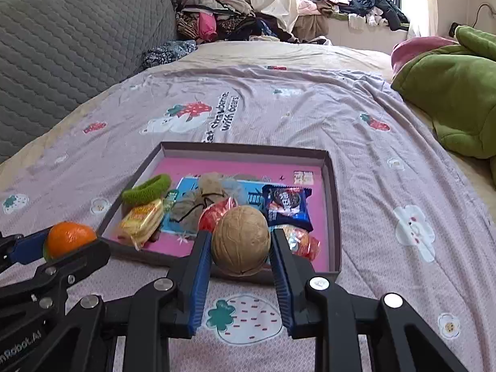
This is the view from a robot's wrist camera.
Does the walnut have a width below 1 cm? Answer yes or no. No
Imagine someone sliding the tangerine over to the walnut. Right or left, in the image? Right
